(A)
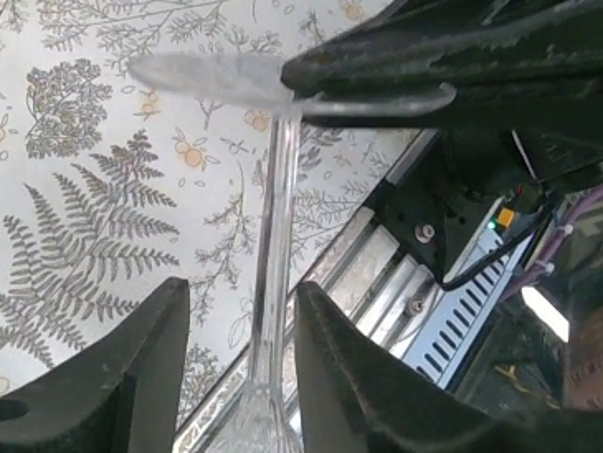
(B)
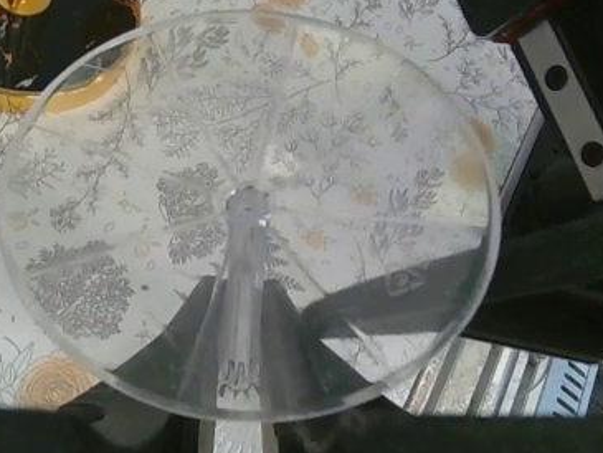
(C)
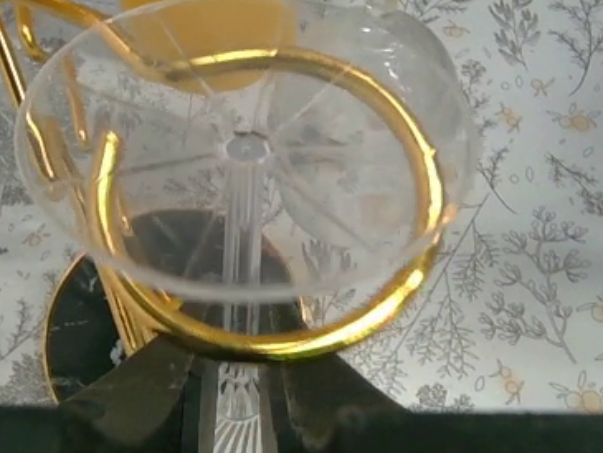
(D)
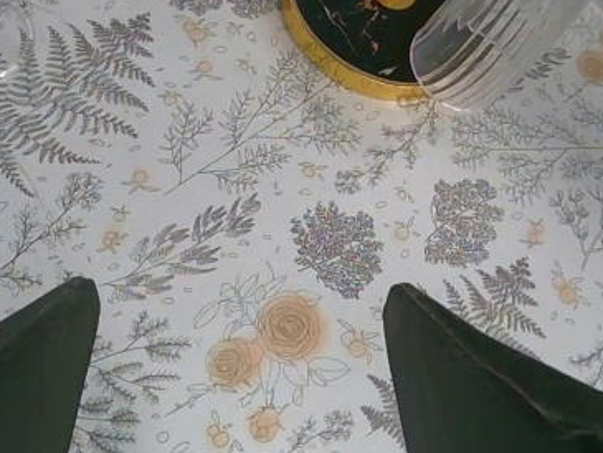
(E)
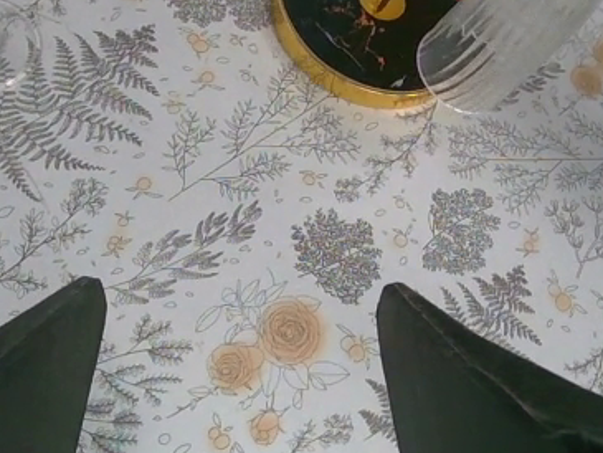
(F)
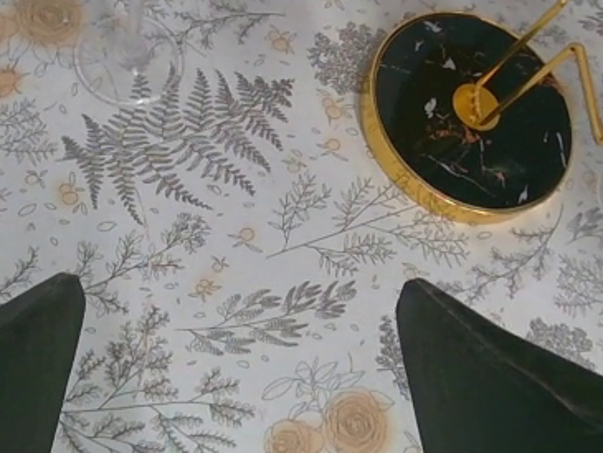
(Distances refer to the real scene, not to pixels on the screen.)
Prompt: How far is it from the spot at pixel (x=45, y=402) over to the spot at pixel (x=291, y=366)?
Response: ~257 millimetres

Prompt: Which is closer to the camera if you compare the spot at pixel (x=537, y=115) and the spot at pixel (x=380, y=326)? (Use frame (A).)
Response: the spot at pixel (x=537, y=115)

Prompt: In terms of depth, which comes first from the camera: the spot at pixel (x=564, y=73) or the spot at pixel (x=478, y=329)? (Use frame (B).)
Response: the spot at pixel (x=478, y=329)

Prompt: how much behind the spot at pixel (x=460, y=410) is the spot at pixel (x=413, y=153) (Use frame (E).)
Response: ~358 millimetres

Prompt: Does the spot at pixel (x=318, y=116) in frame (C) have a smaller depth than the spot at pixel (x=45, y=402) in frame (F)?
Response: yes

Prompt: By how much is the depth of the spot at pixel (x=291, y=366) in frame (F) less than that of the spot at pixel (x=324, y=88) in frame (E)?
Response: 77 millimetres

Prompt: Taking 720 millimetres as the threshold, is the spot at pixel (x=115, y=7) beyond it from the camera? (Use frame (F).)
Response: no

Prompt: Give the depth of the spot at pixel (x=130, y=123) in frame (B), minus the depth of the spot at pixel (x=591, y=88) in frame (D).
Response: -415 millimetres

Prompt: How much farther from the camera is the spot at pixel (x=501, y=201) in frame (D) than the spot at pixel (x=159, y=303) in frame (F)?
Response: 91 millimetres

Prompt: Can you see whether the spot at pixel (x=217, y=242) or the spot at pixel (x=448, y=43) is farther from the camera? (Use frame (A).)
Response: the spot at pixel (x=217, y=242)

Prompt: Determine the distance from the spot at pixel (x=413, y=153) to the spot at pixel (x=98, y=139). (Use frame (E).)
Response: ~214 millimetres

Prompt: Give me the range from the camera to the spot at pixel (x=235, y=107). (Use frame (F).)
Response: ~413 millimetres

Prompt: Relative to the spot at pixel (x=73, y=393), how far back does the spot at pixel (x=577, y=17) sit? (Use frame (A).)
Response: ~35 millimetres

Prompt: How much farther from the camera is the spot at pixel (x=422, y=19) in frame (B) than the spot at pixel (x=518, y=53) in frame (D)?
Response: 267 millimetres

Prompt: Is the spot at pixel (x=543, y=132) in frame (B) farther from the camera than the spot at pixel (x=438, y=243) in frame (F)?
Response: yes

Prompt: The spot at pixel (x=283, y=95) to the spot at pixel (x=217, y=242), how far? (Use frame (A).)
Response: ~285 millimetres

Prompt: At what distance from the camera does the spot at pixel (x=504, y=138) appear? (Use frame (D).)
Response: ~466 millimetres

